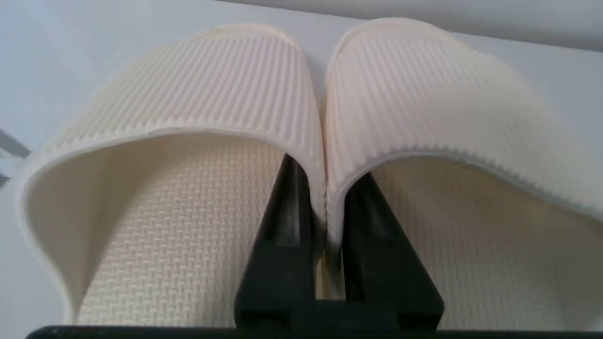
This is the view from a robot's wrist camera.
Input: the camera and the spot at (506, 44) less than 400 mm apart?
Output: yes
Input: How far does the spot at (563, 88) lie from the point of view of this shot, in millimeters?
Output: roughly 204 mm
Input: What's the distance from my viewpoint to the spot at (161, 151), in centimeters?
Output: roughly 14.0 cm
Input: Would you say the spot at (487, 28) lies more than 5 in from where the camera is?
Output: yes
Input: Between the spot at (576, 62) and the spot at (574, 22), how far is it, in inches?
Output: roughly 1.1 in
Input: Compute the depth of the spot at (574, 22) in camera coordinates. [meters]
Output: roughly 0.219 m
